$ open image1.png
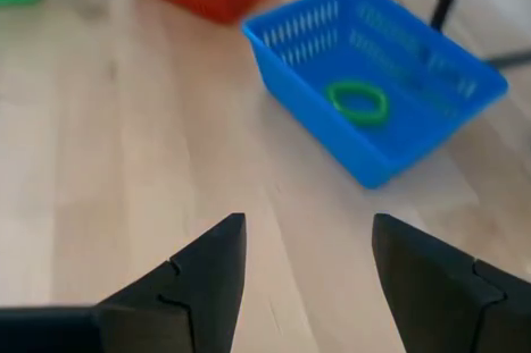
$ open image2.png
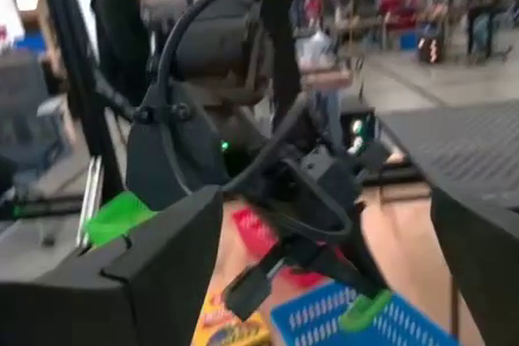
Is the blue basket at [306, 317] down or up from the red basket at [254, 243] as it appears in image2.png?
down
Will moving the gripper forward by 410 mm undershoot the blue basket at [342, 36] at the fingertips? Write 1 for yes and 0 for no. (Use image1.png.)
0
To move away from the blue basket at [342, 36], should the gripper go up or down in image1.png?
down
